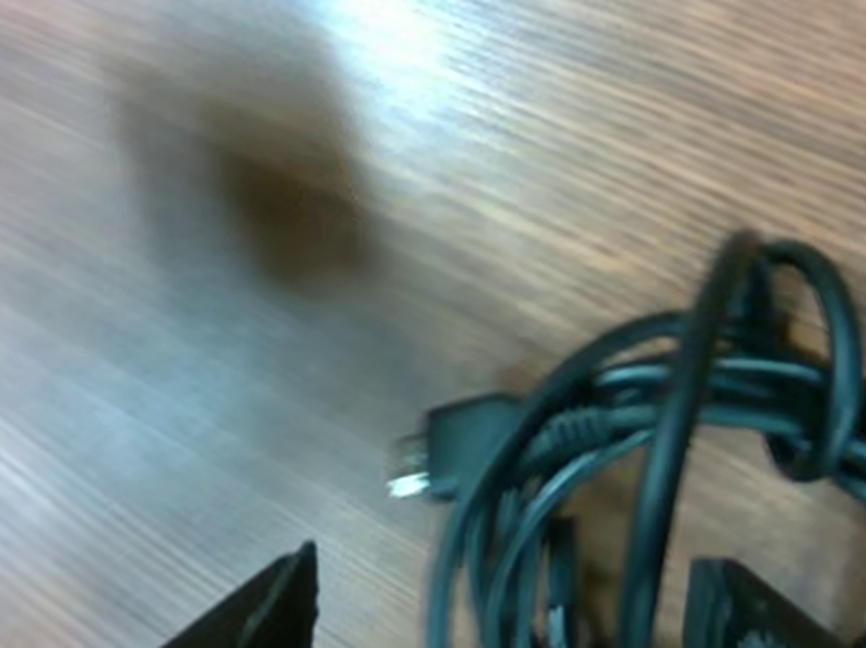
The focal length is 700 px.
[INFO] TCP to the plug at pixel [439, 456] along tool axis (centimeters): 6
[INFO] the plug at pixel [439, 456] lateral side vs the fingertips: left
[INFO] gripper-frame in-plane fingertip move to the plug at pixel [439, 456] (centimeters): left 2 and down 2
